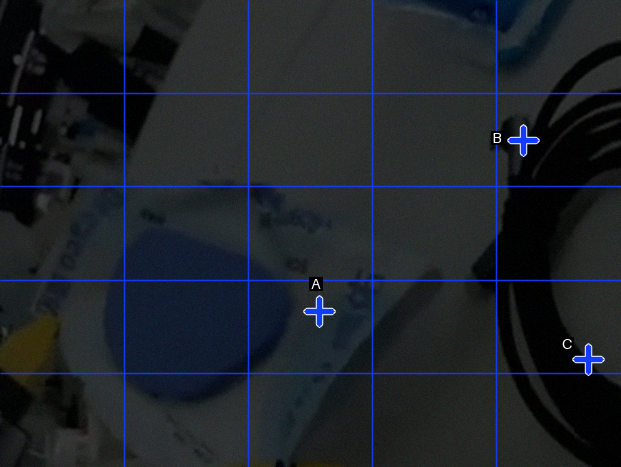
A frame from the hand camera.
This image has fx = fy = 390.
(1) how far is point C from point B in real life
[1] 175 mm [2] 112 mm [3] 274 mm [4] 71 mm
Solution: [4] 71 mm
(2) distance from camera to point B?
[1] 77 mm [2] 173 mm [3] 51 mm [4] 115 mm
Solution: [4] 115 mm
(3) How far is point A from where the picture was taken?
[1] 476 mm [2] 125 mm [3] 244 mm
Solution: [2] 125 mm
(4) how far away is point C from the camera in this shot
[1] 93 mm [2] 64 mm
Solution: [1] 93 mm
